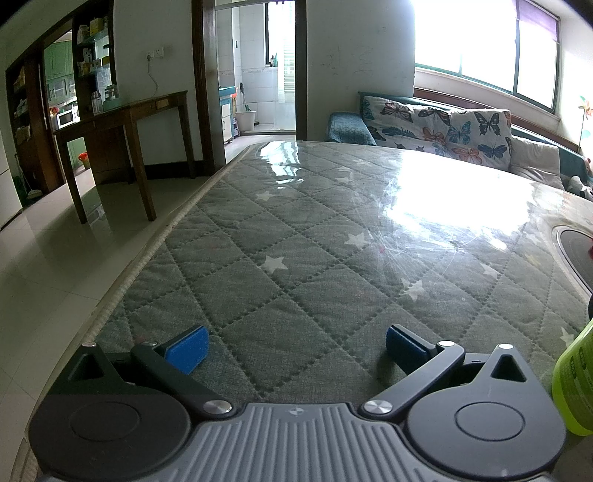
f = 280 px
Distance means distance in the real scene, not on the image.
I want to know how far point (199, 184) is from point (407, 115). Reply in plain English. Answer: As the crow flies, point (199, 184) to point (407, 115) is 1.590 m.
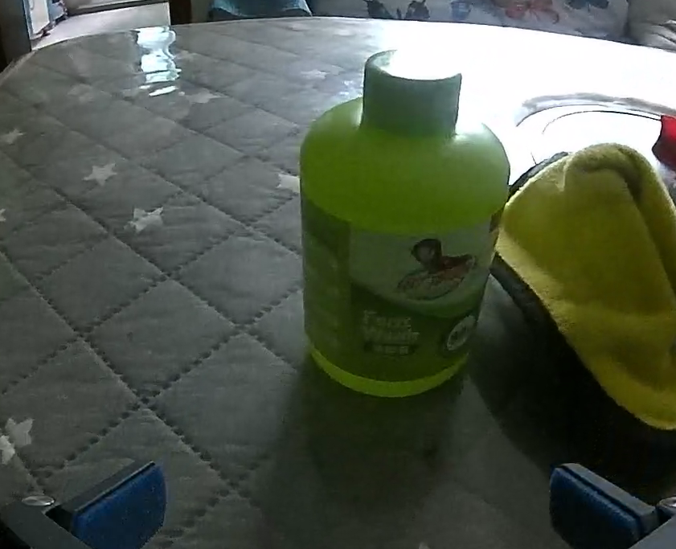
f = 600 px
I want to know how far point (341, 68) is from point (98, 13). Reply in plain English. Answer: As the crow flies, point (341, 68) to point (98, 13) is 3.426 m.
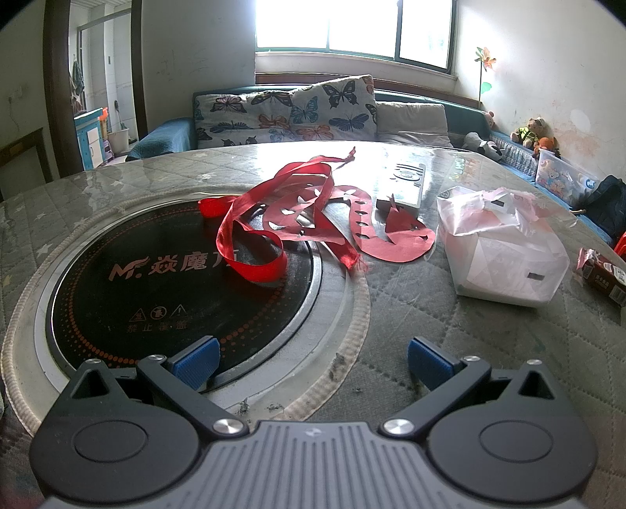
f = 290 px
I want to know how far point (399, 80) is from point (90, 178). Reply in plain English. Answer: As the crow flies, point (399, 80) to point (90, 178) is 2.765 m.
